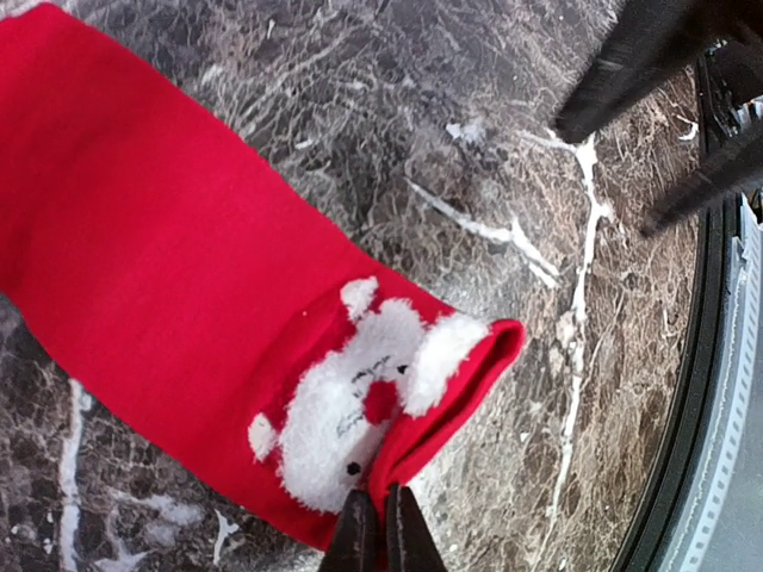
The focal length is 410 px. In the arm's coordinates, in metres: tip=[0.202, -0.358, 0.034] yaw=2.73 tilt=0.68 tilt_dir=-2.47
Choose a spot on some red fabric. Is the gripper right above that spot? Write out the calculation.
Red fabric: pixel (168, 268)
Where the gripper would land: (350, 476)
Error right in the picture ≈ -0.052 m
Error up in the picture ≈ 0.058 m
Picture right, in the arm's axes = (cos(yaw), sin(yaw)) = (cos(2.73), sin(2.73)) = (-0.916, 0.400)
Picture up, in the arm's axes = (-sin(yaw), cos(yaw)) = (-0.400, -0.916)
Move = error right * picture right + error up * picture up = -0.052 * (-0.916, 0.400) + 0.058 * (-0.400, -0.916) = (0.024, -0.074) m
Target = tip + move = (0.202, -0.358) + (0.024, -0.074) = (0.226, -0.432) m
Distance to move = sqrt(0.024^2 + (-0.074)^2) = 0.078 m
Lined up (within 0.02 m)? 0.078 >= 0.02, so no
